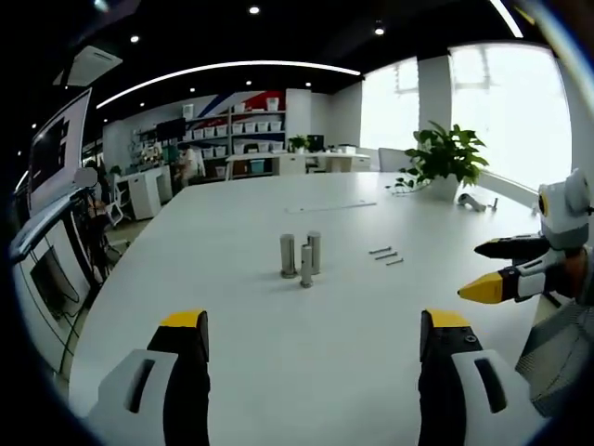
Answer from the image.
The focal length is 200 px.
Question: pixel 406,311 further than 6 in from cam
Yes or no?
Answer: Yes.

Question: Given 20 in, is pixel 441,190 nearer the camera than that? Yes or no?
Answer: No.

Question: Range to pixel 386,120?
Answer: Somewhere near 133.3 in.

